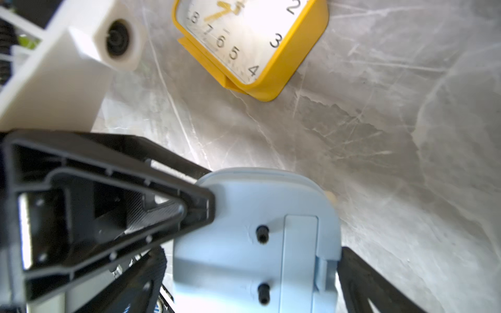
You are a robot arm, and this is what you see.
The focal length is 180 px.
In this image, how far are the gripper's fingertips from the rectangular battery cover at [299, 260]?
0.026 m
